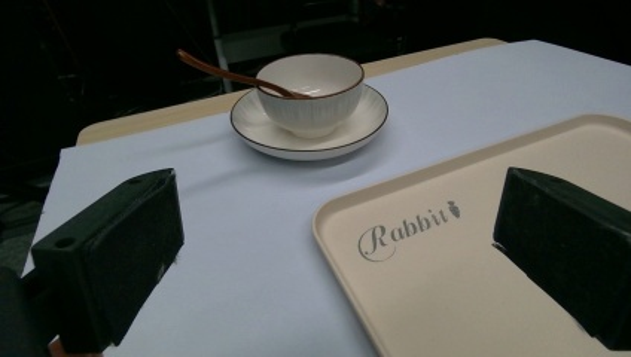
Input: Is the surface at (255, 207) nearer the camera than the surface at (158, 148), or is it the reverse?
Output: the surface at (255, 207)
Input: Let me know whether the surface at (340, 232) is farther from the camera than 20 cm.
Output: yes
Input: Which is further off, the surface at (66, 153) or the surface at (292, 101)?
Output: the surface at (66, 153)
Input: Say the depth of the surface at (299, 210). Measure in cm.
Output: 29.0 cm
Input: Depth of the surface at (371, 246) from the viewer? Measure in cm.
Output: 25.2 cm
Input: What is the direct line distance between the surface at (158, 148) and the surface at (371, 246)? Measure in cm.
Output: 27.5 cm
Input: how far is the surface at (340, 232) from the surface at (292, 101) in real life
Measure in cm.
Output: 12.9 cm
